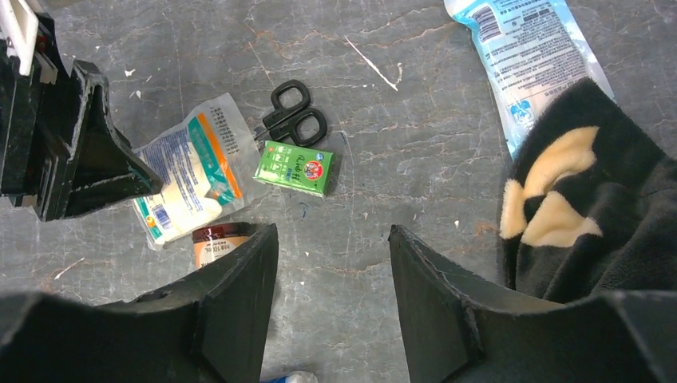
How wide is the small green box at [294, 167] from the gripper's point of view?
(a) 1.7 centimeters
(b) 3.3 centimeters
b
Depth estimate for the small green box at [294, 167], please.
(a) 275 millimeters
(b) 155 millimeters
a
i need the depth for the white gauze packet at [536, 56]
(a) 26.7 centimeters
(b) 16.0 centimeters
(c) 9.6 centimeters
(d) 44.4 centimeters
a
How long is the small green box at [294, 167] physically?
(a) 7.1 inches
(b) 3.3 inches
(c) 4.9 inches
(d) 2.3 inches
d
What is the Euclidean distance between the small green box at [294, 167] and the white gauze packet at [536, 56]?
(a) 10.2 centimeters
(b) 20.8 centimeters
b
